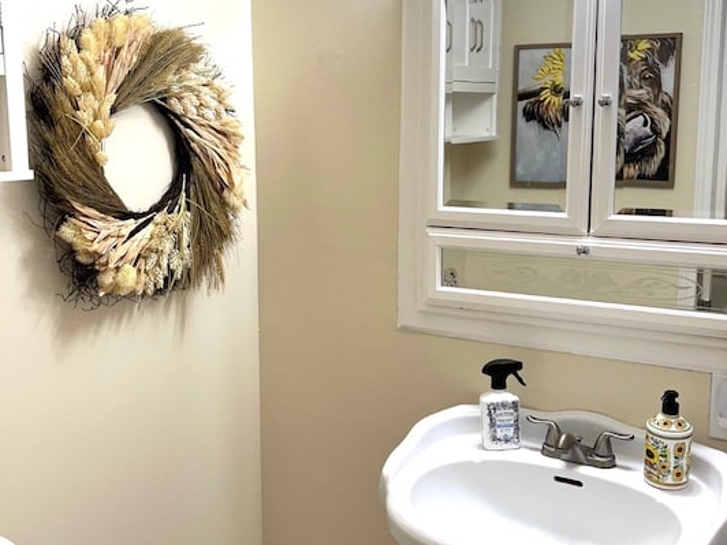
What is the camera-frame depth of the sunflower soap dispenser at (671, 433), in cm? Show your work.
Edge pixels: (673, 389), (664, 490)
Real size across the view ≈ 18.7 cm
Apparent size = √((673 - 664)² + (490 - 389)²) = 101 px
Focal length ≈ 890 px
Distance from the camera = focal length × real size / apparent size = 890 × 18.7 / 101 = 164.8 cm
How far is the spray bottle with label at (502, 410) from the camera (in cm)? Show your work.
Edge pixels: (505, 358), (498, 451)
Real size across the view ≈ 19.4 cm
Apparent size = √((505 - 498)² + (451 - 358)²) = 93 px
Distance from the camera = focal length × real size / apparent size = 890 × 19.4 / 93 = 185.7 cm
